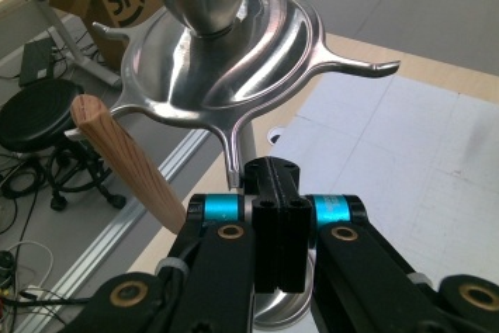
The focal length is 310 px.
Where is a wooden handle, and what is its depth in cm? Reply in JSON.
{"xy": [127, 165], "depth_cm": 12.7}
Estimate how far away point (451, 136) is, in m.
0.540
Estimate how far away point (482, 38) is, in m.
1.540
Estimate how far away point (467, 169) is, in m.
0.503
